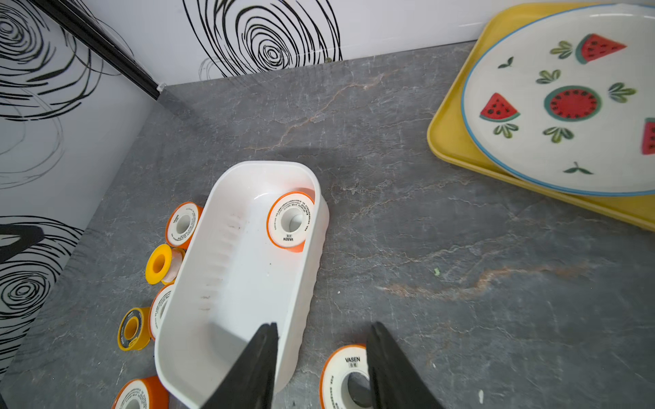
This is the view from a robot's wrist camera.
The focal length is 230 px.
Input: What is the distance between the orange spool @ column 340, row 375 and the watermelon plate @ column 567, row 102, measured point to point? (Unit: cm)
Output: 33.5 cm
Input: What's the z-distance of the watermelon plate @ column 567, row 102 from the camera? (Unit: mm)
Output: 230 mm
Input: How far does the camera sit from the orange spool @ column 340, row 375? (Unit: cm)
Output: 21.1 cm
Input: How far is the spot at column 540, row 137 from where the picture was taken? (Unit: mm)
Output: 228 mm
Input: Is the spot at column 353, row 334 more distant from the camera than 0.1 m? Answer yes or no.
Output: yes
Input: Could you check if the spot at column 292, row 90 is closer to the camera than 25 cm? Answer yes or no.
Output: no
